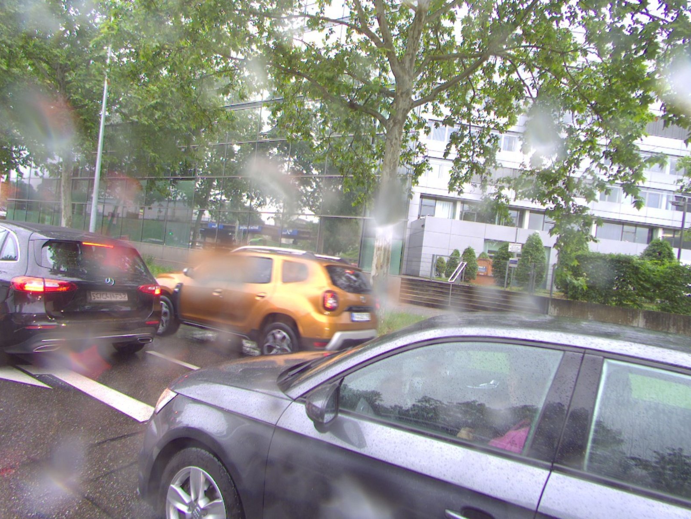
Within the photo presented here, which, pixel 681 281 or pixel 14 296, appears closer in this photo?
pixel 14 296

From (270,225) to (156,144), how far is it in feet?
26.4

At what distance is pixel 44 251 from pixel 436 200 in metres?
42.9

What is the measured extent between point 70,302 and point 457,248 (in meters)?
35.5

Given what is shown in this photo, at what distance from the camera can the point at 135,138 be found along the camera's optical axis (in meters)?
17.4

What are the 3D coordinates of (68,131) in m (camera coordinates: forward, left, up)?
(17.57, 11.20, 4.95)

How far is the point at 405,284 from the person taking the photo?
66.9 ft

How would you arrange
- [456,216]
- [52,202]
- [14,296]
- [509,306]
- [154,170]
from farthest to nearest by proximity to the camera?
[456,216]
[52,202]
[154,170]
[509,306]
[14,296]

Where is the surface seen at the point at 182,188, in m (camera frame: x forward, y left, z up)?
(36.19, 13.69, 5.73)

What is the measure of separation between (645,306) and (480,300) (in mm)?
5849

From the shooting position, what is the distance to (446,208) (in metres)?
45.4

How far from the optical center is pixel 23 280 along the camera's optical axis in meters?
4.36

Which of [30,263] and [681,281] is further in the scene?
[681,281]

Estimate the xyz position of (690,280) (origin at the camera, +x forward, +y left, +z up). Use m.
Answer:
(13.91, -11.45, -0.68)

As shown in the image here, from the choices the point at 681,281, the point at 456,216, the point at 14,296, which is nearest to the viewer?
the point at 14,296

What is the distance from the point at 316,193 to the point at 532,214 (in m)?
25.1

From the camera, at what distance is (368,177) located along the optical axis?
1209cm

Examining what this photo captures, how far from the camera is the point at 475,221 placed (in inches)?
1780

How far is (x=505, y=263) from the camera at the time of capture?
23.0 meters

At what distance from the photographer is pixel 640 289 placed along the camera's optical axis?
14675 millimetres

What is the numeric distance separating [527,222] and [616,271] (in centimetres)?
3106

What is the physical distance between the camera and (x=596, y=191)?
8.54 meters

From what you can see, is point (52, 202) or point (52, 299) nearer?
point (52, 299)
